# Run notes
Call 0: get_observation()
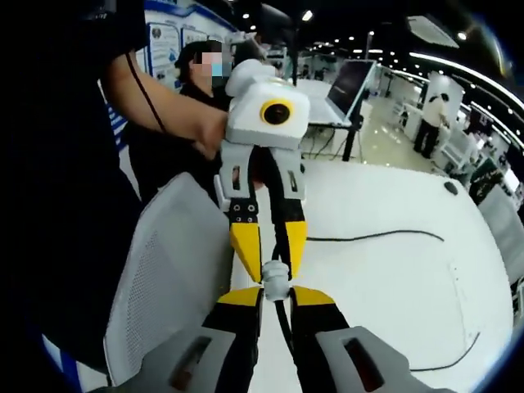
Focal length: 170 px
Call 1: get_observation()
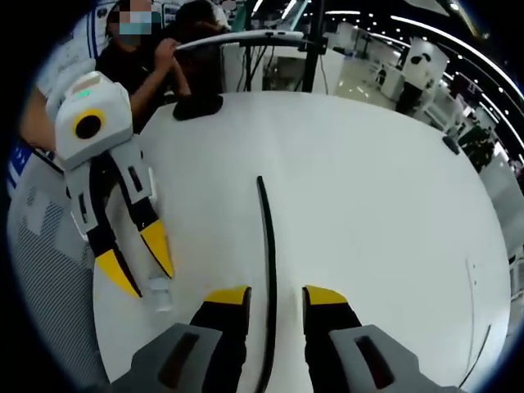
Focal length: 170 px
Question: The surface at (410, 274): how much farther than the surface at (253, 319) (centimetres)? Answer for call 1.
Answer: 2.0 centimeters

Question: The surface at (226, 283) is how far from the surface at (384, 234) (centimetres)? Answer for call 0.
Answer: 38.5 centimeters

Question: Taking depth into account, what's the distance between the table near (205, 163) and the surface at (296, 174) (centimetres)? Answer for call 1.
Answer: 11.7 centimeters

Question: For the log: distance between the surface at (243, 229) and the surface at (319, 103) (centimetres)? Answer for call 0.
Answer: 75.8 centimeters

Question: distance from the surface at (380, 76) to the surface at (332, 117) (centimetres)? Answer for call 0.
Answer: 581.6 centimeters

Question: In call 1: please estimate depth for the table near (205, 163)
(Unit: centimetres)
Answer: 21.1 centimeters

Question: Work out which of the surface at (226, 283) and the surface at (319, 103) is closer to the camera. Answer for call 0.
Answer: the surface at (226, 283)

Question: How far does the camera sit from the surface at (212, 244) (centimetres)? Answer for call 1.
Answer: 15.8 centimeters

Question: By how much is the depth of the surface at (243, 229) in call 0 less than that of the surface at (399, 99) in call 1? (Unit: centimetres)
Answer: 190.4 centimeters

